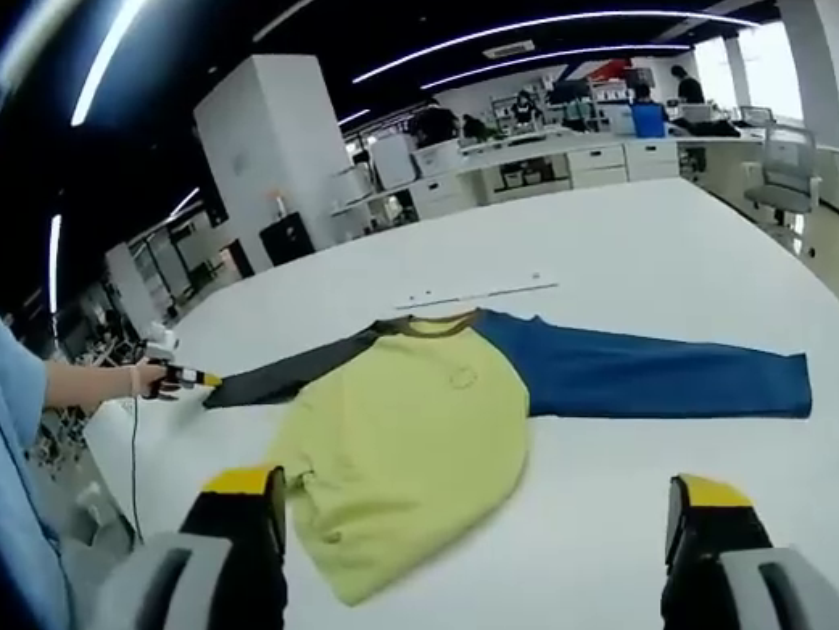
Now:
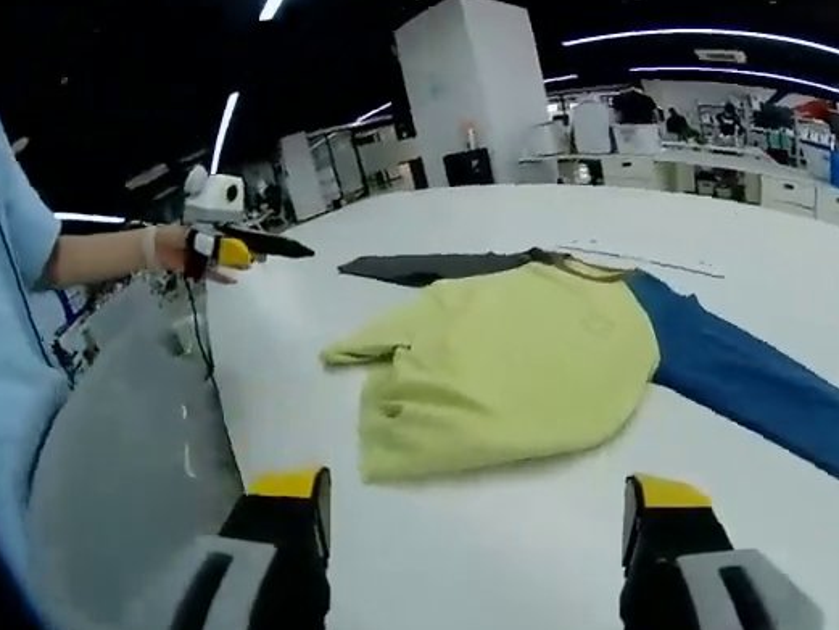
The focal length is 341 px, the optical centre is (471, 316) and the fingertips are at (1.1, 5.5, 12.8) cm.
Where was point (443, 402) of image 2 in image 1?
[370, 513]
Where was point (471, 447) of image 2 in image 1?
[414, 542]
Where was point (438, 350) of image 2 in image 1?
[339, 464]
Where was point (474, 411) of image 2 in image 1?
[400, 510]
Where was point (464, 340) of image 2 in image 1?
[357, 445]
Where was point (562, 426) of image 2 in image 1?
[476, 489]
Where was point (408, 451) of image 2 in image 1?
[365, 565]
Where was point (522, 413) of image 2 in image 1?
[438, 492]
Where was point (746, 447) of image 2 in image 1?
[645, 433]
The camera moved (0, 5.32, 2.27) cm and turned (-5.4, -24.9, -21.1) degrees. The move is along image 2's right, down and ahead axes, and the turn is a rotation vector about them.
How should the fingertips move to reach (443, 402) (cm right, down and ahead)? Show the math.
In image 1: (370, 513)
Lens distortion: too large to triangulate
Depth ≈ 25.7 cm
Right of the camera = (x - centre x) * depth / focal length = (443 - 471) * 25.7 / 341 = -2.1 cm
Down from the camera = (y - centre y) * depth / focal length = (402 - 316) * 25.7 / 341 = 6.5 cm
Offset = (right, down, depth) - fingertips = (-2.1, 6.5, 25.7) - (1.1, 5.5, 12.8) = (-3.2, 1.0, 12.9) cm
Between the fingers? no
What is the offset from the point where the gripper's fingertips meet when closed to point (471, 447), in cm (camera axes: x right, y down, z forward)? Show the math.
In image 1: (414, 542)
Lens distortion: too large to triangulate
Depth ≈ 22.5 cm
Right of the camera ≈ 0.0 cm
Down from the camera ≈ 9.1 cm
Offset = (right, down, depth) - fingertips = (0.0, 9.1, 22.5) - (1.1, 5.5, 12.8) = (-1.1, 3.6, 9.7) cm
Between the fingers? no
